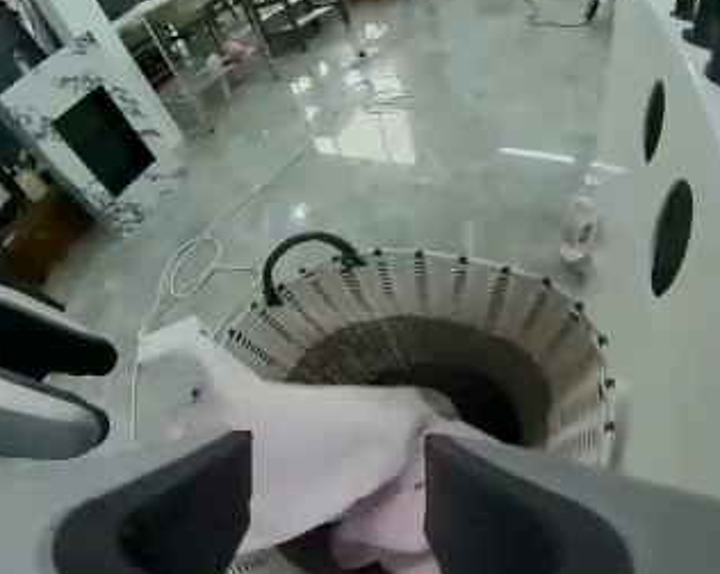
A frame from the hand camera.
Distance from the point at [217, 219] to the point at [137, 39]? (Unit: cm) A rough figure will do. They're about 143 cm apart.
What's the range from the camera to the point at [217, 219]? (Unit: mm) That's 1242 mm.
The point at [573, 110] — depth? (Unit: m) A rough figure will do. Depth: 1.07 m.
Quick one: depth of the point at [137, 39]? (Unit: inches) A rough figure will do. I'd say 59 in.
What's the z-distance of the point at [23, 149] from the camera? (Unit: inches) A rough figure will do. 51 in or so.
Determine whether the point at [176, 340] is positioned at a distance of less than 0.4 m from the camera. Nope
